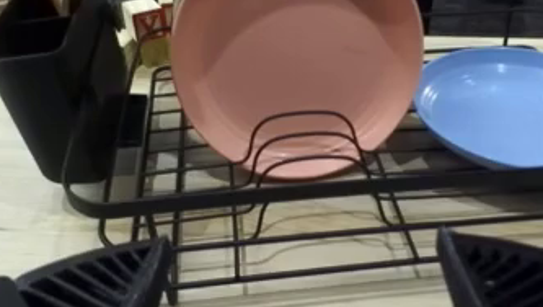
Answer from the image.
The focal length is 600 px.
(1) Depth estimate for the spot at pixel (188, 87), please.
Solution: Maybe 42.3 centimetres.
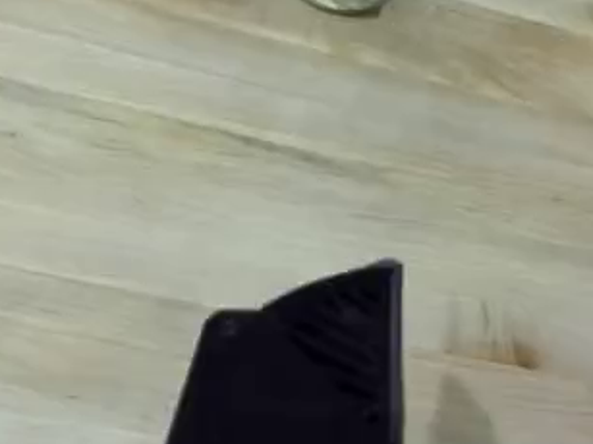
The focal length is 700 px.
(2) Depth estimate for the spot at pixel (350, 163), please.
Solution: Maybe 56.3 centimetres.
